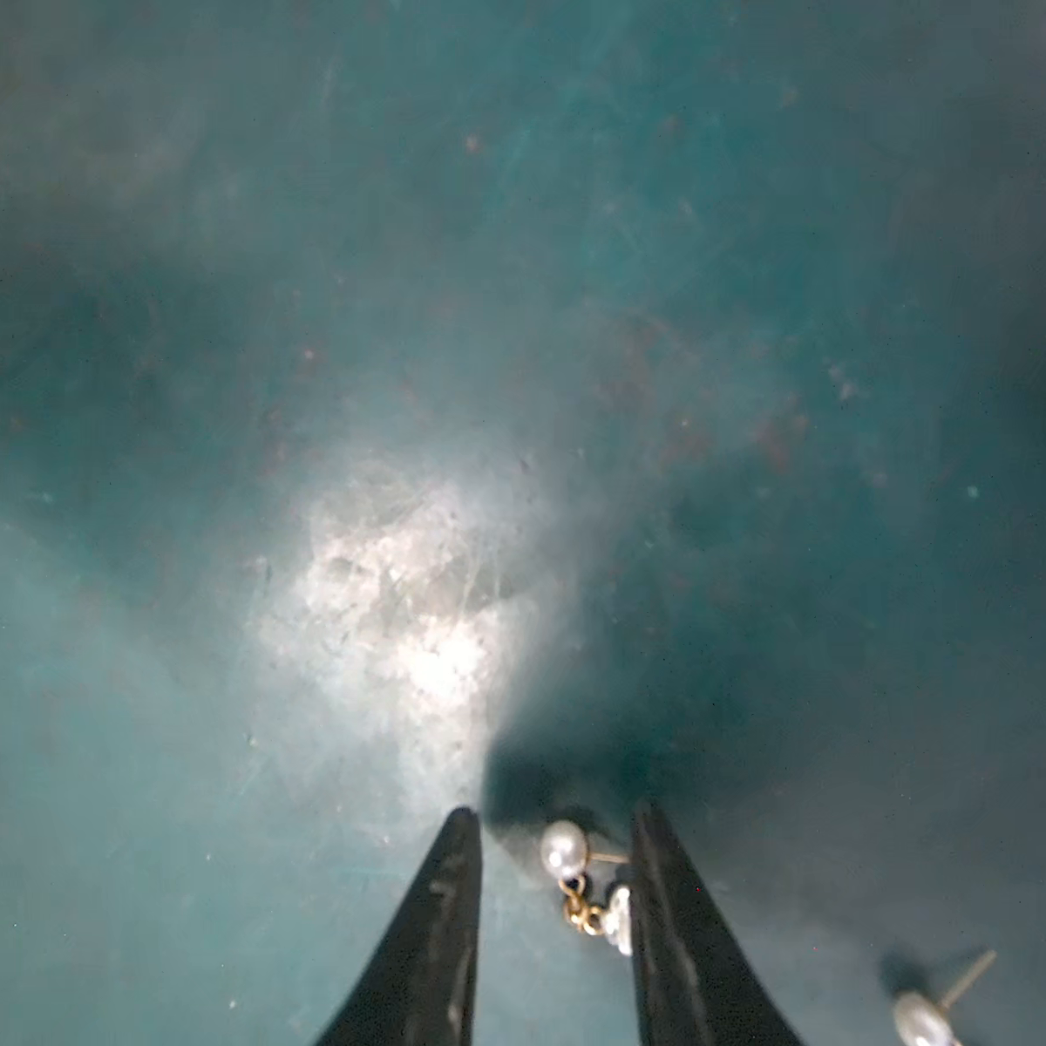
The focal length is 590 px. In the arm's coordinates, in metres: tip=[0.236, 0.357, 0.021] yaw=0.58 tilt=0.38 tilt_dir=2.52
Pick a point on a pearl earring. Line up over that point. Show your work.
Pearl earring: at (563, 846)
Spot straight below the gripper: (563, 813)
Gap right in the picture: about 0.001 m
Gap up in the picture: about -0.004 m
Picture right, in the arm's axes = (cos(yaw), sin(yaw)) = (cos(0.58), sin(0.58)) = (0.836, 0.548)
Picture up, in the arm's axes = (-sin(yaw), cos(yaw)) = (-0.548, 0.836)
Move = gap right * picture right + gap up * picture up = 0.001 * (0.836, 0.548) + (-0.004) * (-0.548, 0.836) = (0.003, -0.003) m
Goal = tip + move = (0.236, 0.357) + (0.003, -0.003) = (0.239, 0.354) m
Distance to move = sqrt(0.003^2 + (-0.003)^2) = 0.004 m
Lined up before the move (within 0.02 m)? 0.004 < 0.02, so yes
